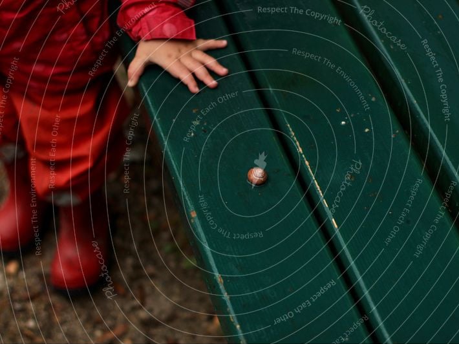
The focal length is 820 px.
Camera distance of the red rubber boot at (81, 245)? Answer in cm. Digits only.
131.3
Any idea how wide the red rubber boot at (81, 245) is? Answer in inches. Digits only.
3.2
